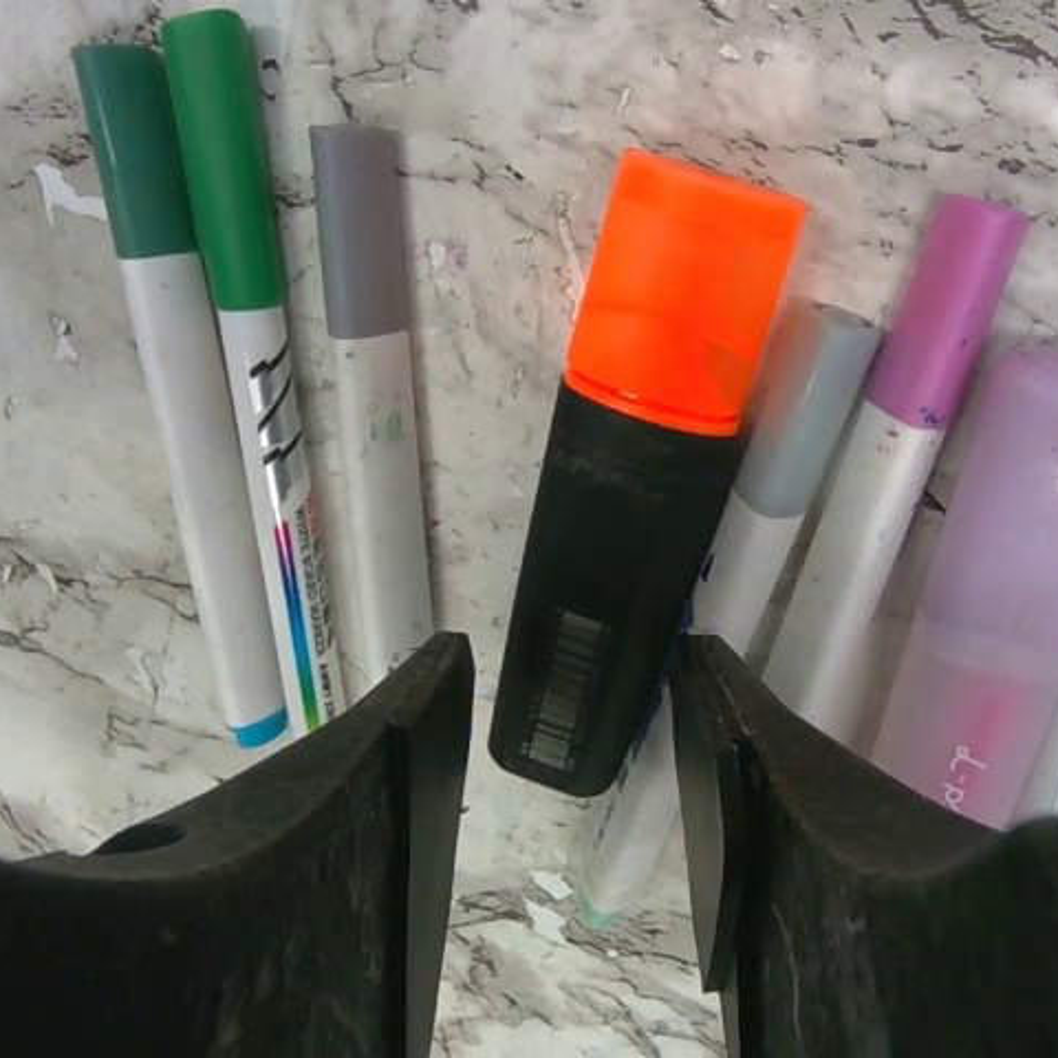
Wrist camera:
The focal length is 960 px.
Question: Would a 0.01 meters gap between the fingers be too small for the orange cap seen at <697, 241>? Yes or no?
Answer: yes

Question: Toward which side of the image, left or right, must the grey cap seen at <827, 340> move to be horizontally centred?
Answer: left

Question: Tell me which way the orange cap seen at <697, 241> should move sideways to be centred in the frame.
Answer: left

